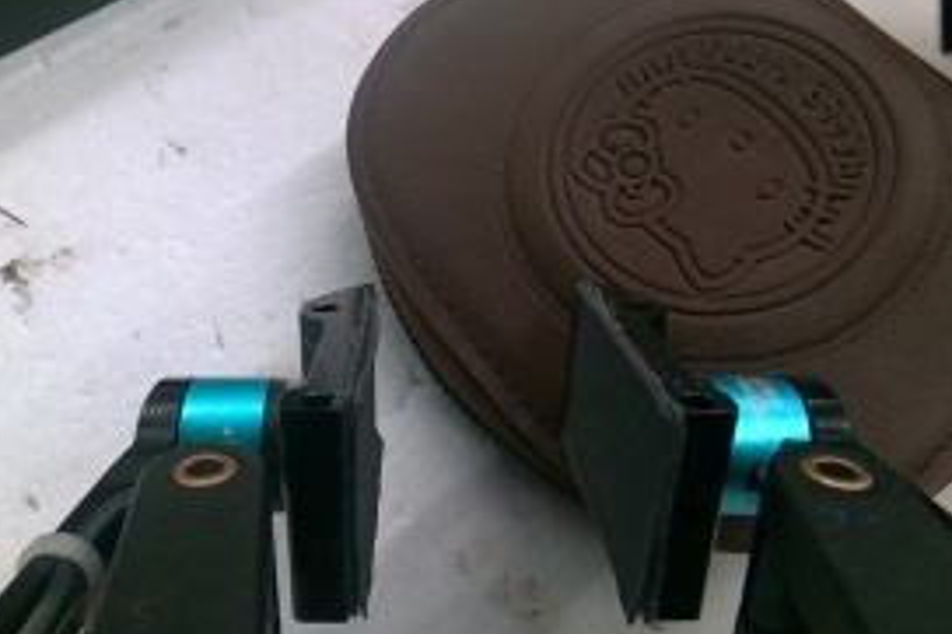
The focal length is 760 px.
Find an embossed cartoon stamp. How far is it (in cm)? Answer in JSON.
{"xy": [747, 169], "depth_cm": 11.0}
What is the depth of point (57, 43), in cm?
17.0
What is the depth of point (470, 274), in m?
0.110
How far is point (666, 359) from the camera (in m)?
0.079
